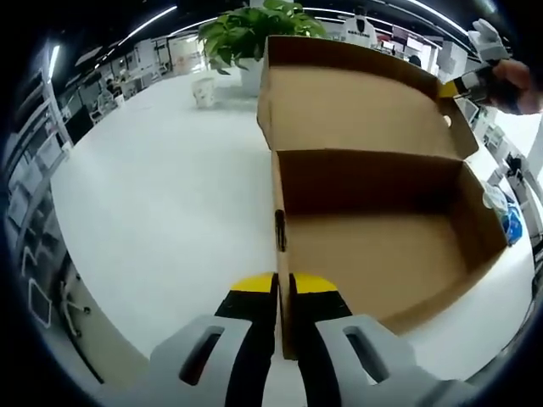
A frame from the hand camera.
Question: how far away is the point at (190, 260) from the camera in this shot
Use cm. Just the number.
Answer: 17.6

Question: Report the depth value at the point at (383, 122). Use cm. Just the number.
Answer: 16.6

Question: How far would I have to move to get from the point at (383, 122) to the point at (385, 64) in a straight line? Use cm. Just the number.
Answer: 12.3

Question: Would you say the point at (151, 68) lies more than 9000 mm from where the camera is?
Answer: no

